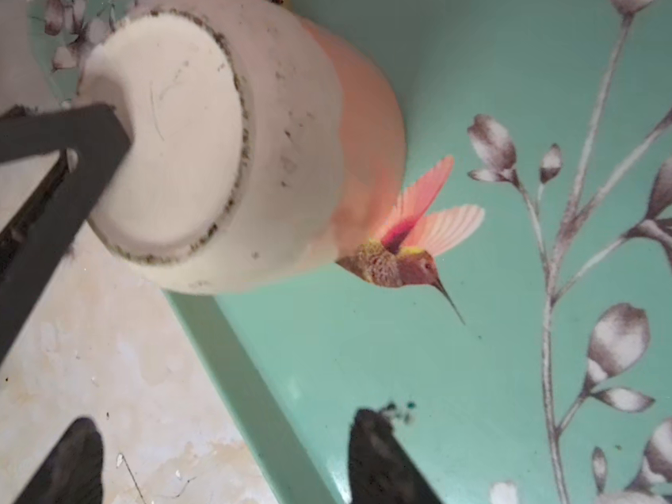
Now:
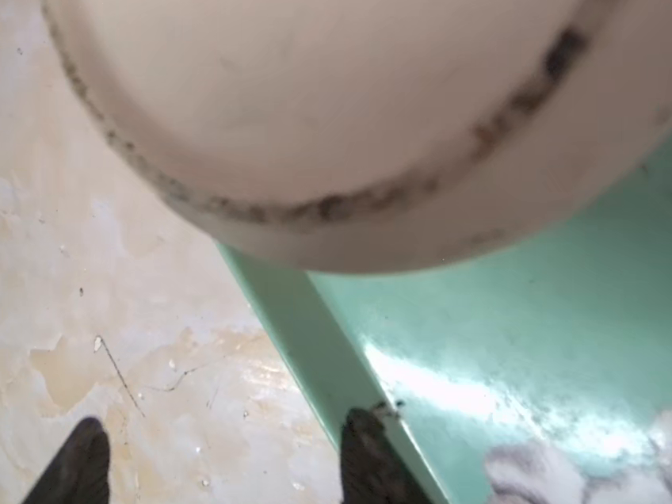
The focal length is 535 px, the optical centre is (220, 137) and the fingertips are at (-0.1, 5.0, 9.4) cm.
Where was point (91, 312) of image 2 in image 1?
[115, 433]
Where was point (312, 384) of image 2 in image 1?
[278, 481]
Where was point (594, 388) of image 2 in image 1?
[454, 471]
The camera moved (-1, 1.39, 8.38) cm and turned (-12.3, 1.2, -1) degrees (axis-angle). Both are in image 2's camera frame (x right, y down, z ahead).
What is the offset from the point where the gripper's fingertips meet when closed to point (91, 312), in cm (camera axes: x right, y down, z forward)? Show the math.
Match in image 1: (115, 433)
Lens distortion: small
With the camera's turn undone = (115, 433) rotated by (12.3, -1.2, 1) degrees = (109, 296)
Disparity in x = 109 - 91 = 18 px
Pixels from centre = 109 - 220 = -111 px
Depth = (focal length × move right - pixels from centre × move ahead) / disparity = (535 × (-1) - (-111) × 8.38) / 18 = (-535 - (-930.18)) / 18 = 395.18 / 18 = 22.0 cm
Right of the camera ≈ -5.3 cm
Down from the camera ≈ 6.7 cm
Offset = (right, down, depth) - fingertips = (-5.3, 6.7, 22.0) - (-0.1, 5.0, 9.4) = (-5.2, 1.7, 12.6) cm
Between the fingers? no
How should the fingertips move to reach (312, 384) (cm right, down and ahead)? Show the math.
Match in image 1: (278, 481)
Lens distortion: small
With the camera's turn undone = (278, 481) rotated by (12.3, -1.2, 1) degrees = (257, 337)
Disparity in x = 257 - 312 = -55 px
Pixels from centre = 257 - 220 = 37 px
Depth = (focal length × move right - pixels from centre × move ahead) / disparity = (535 × (-1) - 37 × 8.38) / (-55) = (-535 - 310.06) / (-55) = -845.06 / (-55) = 15.4 cm
Right of the camera ≈ 2.7 cm
Down from the camera ≈ 6.7 cm
Offset = (right, down, depth) - fingertips = (2.7, 6.7, 15.4) - (-0.1, 5.0, 9.4) = (2.8, 1.7, 6.0) cm
Between the fingers? no
